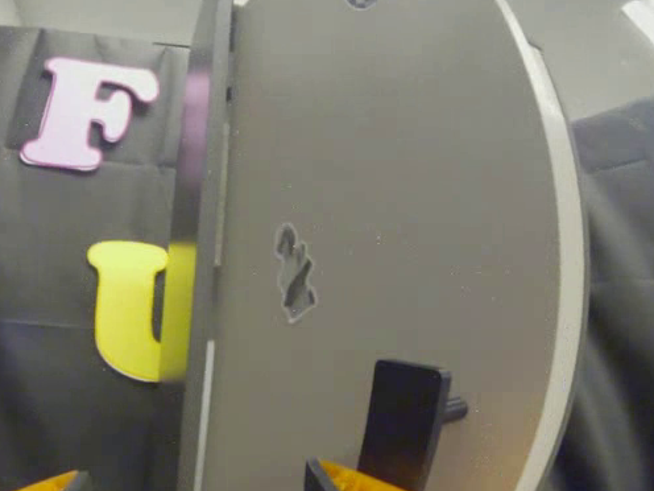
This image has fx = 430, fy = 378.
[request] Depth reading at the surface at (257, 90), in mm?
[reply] Roughly 350 mm.
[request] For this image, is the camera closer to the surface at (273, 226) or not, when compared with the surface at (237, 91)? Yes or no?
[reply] Yes.
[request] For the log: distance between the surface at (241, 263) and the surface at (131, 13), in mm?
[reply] Roughly 2379 mm.
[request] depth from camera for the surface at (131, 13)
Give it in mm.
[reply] Roughly 1883 mm.
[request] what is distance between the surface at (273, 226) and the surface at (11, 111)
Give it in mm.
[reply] Roughly 869 mm.
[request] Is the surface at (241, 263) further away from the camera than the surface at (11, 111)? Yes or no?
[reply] No.
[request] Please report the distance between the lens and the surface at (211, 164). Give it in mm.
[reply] Roughly 355 mm.
